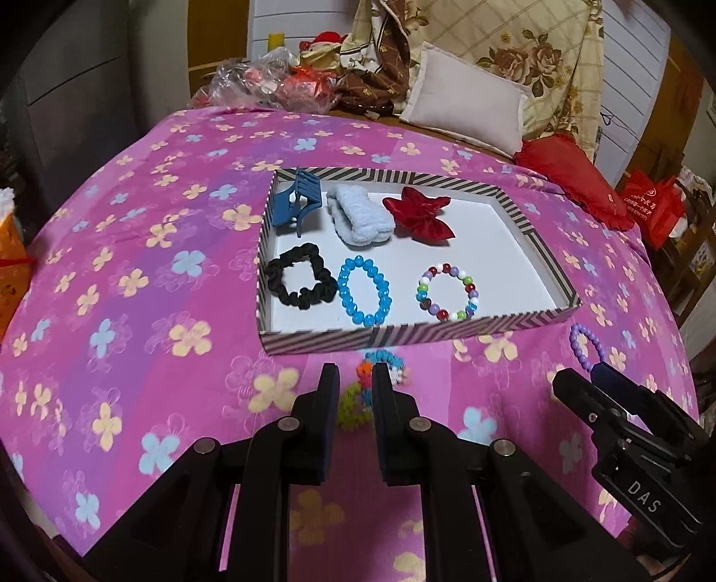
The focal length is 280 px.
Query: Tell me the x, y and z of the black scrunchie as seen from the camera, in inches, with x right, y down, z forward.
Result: (-1.1, -0.4, 9.0)
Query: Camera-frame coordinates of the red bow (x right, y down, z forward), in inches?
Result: (2.6, -4.0, 11.7)
